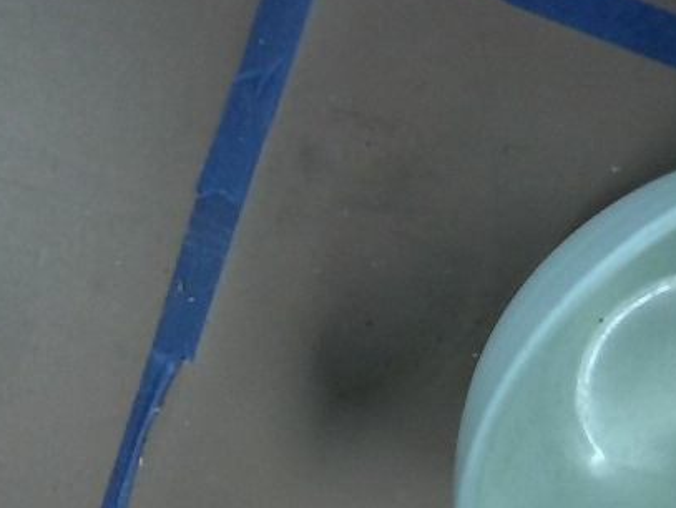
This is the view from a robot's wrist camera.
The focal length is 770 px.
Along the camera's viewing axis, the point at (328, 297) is 17.7 centimeters out.
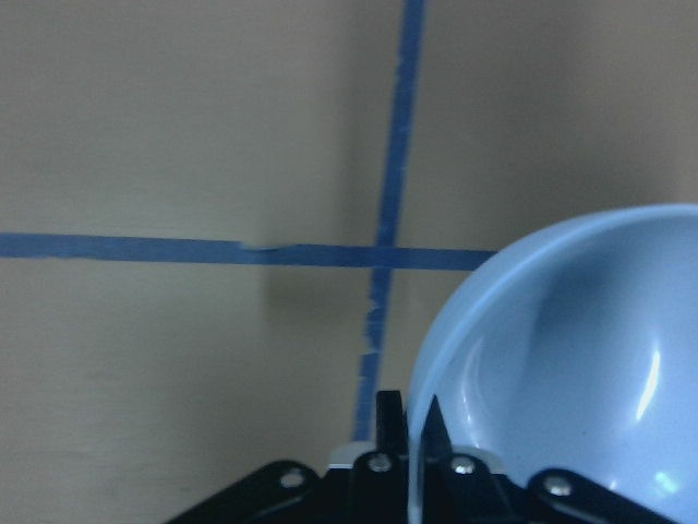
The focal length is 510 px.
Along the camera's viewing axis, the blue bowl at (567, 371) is 20.4 centimeters out.
